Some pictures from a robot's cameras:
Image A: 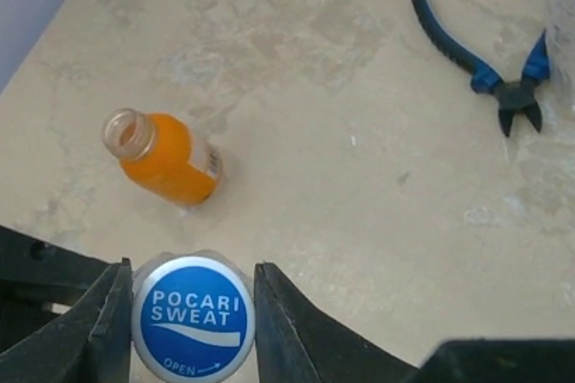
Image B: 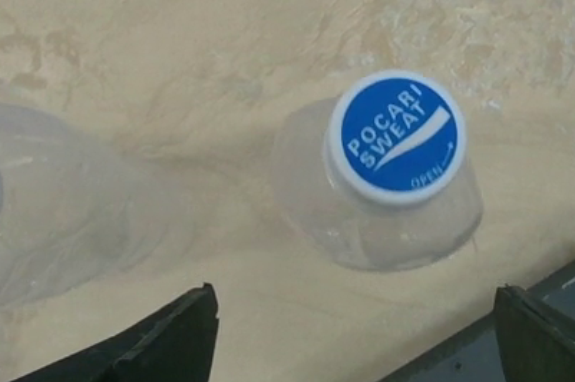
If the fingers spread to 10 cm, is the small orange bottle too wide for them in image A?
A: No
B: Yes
A
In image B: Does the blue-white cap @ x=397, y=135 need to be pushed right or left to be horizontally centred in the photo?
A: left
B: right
A
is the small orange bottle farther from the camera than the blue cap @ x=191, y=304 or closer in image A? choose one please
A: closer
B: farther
B
